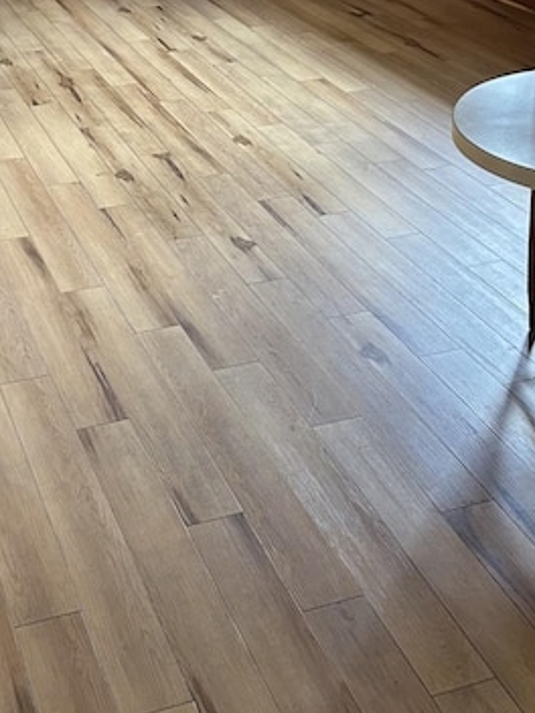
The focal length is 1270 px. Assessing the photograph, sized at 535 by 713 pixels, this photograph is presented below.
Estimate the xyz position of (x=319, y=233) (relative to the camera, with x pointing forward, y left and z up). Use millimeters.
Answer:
(3898, -159, 379)

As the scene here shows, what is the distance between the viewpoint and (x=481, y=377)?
10.2 ft

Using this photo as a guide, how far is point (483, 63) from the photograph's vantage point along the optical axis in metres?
5.45

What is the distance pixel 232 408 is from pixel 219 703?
94 centimetres

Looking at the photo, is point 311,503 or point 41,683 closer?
point 41,683

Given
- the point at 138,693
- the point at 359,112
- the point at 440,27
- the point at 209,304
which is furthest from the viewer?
the point at 440,27

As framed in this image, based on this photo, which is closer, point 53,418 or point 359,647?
point 359,647

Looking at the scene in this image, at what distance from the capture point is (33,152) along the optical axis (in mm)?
4599

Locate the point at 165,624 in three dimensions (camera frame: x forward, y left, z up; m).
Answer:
(2.36, 0.18, -0.48)

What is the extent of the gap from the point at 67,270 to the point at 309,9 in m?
3.21

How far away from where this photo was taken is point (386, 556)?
99.0 inches

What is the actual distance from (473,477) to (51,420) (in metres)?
0.98

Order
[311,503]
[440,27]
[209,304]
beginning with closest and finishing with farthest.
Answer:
[311,503] → [209,304] → [440,27]

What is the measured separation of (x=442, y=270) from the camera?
3.66 meters

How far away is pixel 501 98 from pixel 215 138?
89.9 inches

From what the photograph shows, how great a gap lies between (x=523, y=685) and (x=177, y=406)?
44.7 inches

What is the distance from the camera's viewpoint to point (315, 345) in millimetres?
3266

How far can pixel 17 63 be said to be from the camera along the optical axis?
221 inches

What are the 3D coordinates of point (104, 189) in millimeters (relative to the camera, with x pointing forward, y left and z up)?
(4258, 547, 563)

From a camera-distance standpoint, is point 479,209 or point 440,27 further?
point 440,27

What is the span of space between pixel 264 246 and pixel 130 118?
1.37 m

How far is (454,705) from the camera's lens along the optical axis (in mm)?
2167

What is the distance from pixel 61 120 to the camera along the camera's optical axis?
493cm
